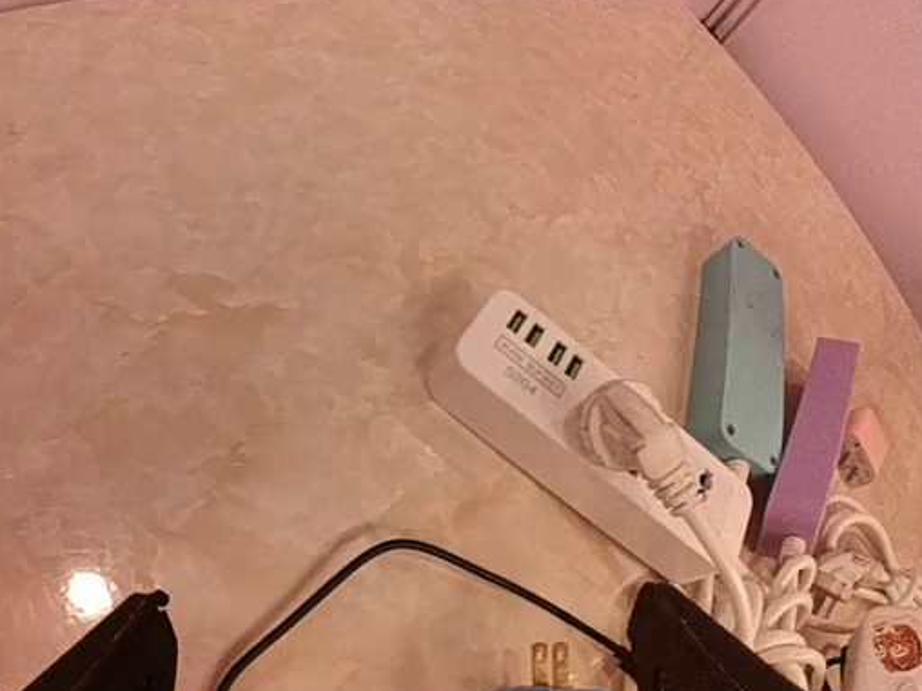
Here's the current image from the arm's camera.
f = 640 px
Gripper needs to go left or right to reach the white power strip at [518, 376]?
right
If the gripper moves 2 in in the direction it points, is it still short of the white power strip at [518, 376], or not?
yes
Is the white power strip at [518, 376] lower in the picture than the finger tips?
no
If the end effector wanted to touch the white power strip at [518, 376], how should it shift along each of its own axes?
1.9 in right / 1.8 in down / 5.9 in forward
